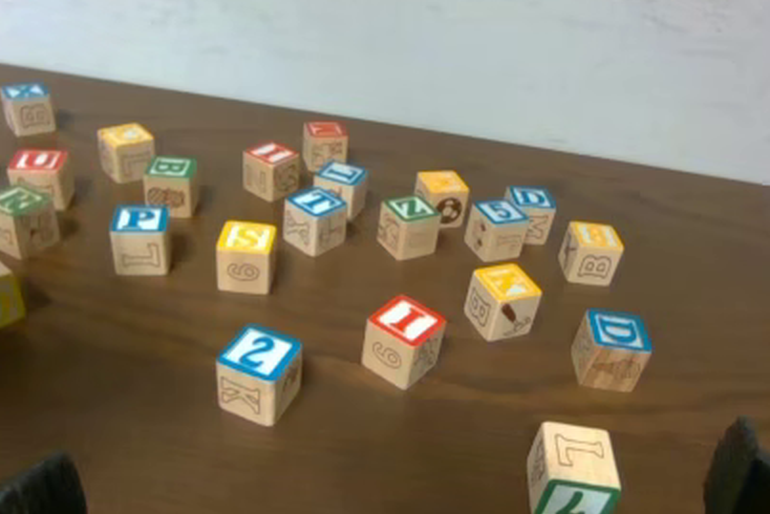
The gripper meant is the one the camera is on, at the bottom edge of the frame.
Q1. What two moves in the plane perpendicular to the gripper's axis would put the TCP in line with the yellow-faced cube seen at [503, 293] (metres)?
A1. You'd move 0.061 m to the right and 0.077 m down.

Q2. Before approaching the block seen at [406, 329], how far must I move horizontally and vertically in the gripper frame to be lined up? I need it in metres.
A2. The in-plane displacement from the gripper axis to the block seen at [406, 329] amounts to 0.007 m to the right and 0.079 m down.

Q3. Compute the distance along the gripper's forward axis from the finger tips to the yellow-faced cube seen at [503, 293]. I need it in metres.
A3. It's 0.239 m.

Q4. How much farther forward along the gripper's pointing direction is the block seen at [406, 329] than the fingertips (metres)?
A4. Roughly 0.200 m.

